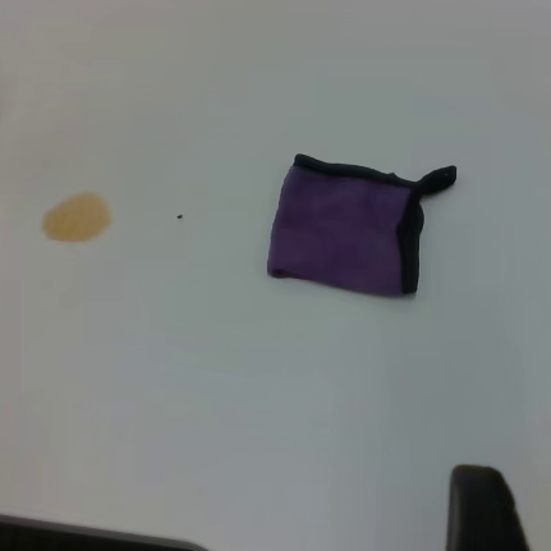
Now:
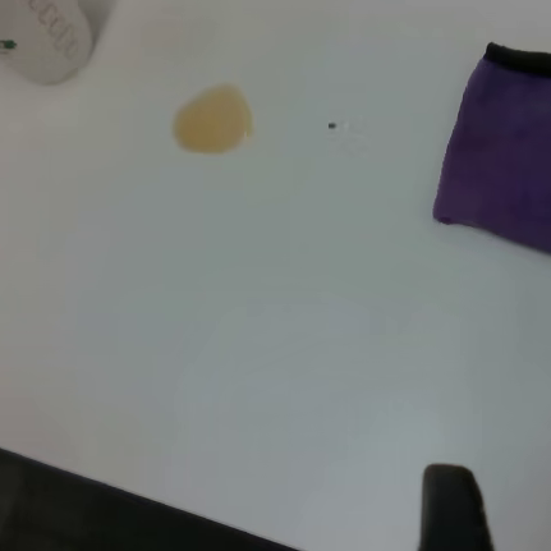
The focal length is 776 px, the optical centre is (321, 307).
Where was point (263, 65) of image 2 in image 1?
[120, 178]
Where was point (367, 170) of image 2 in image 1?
[211, 245]
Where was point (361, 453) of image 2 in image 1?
[225, 454]
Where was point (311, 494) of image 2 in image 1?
[183, 493]
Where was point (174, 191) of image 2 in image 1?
[45, 270]
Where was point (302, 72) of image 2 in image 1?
[152, 181]
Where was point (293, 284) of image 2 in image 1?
[156, 331]
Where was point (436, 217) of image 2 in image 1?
[270, 273]
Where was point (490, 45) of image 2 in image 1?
[297, 155]
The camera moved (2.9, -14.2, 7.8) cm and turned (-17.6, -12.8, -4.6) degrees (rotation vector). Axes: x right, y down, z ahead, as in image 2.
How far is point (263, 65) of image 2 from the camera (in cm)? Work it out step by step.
In image 1: (120, 178)
Lens distortion: small
Corrected for the turn = (120, 178) rotated by (17.6, 12.8, 4.6) degrees = (309, -91)
Disparity in y = -91 - 65 = -156 px
Pixels from centre = -91 - 307 = -398 px
Depth = (focal length × move down - pixels from centre × move ahead) / disparity = (776 × (-14.2) - (-398) × 7.8) / (-156) = (-11019.2 - (-3104.4)) / (-156) = -7914.8 / (-156) = 50.7 cm
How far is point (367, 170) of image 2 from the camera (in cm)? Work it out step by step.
In image 1: (211, 245)
Lens distortion: small
Corrected for the turn = (211, 245) rotated by (17.6, 12.8, 4.6) degrees = (401, -11)
Disparity in y = -11 - 170 = -181 px
Pixels from centre = -11 - 307 = -318 px
Depth = (focal length × move down - pixels from centre × move ahead) / disparity = (776 × (-14.2) - (-318) × 7.8) / (-181) = (-11019.2 - (-2480.4)) / (-181) = -8538.8 / (-181) = 47.2 cm
